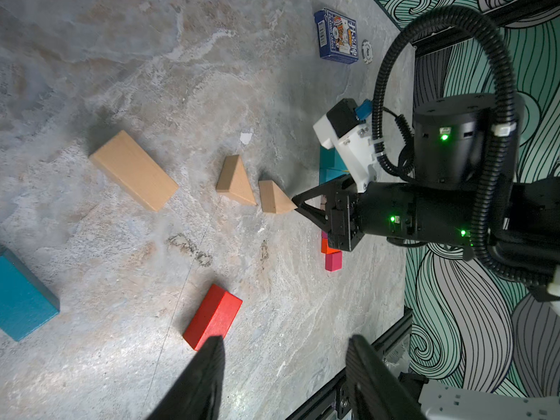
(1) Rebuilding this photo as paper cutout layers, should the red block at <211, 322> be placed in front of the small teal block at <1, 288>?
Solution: no
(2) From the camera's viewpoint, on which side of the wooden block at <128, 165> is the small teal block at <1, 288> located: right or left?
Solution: left
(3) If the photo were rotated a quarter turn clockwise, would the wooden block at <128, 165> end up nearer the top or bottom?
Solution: top
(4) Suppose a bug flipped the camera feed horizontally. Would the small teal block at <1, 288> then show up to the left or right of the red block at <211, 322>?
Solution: right
